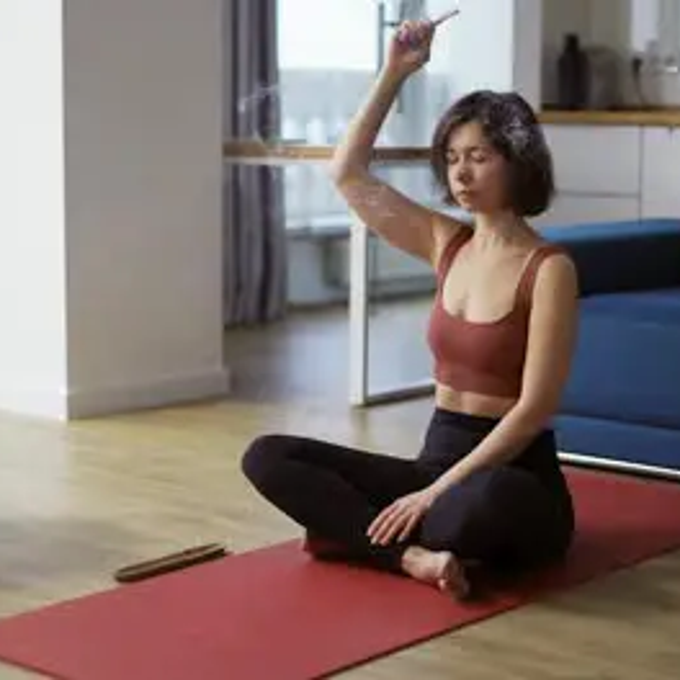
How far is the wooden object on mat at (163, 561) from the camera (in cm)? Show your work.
Edges: (113, 578), (225, 547)
Real size ≈ 19.1 cm
Apparent size = √((225 − 113)² + (578 − 547)²) = 116 px
Focal length ≈ 1800 px
Distance from the camera = focal length × real size / apparent size = 1800 × 19.1 / 116 = 296.4 cm
